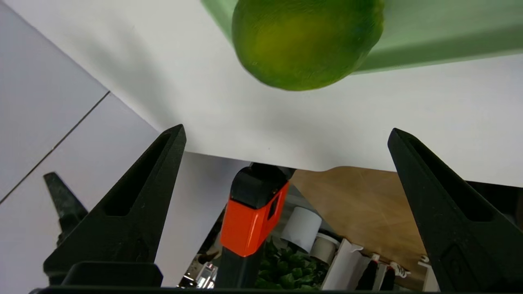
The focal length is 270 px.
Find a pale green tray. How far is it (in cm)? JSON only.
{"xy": [440, 31], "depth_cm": 14.1}
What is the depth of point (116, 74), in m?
0.436
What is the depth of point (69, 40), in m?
0.421
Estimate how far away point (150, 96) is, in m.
0.445
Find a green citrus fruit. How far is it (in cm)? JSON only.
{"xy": [304, 40], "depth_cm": 12.1}
